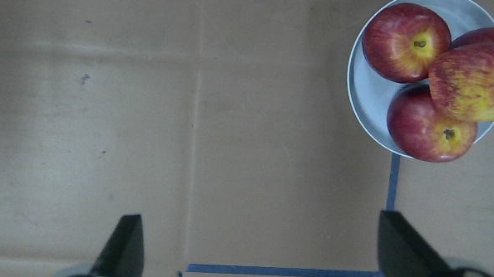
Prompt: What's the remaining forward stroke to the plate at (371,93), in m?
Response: 0.269 m

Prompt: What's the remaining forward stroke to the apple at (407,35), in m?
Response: 0.207 m

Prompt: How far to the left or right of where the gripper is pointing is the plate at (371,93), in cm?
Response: 14.1 cm to the right

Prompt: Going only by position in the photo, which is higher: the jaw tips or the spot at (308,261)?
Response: The jaw tips

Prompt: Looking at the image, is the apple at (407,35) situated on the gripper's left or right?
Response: Right

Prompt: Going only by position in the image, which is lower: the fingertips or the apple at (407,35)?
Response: The fingertips

